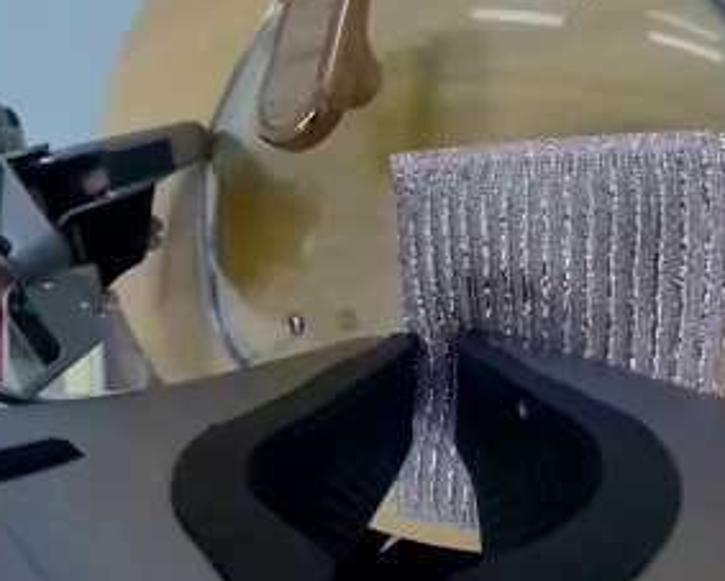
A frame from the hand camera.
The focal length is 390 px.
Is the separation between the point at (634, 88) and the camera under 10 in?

Yes

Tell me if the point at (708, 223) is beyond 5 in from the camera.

No

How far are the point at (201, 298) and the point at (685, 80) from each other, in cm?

28.2 cm

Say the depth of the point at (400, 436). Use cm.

12.0 cm

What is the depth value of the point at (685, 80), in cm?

9.2 cm

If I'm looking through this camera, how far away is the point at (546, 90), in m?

0.124 m

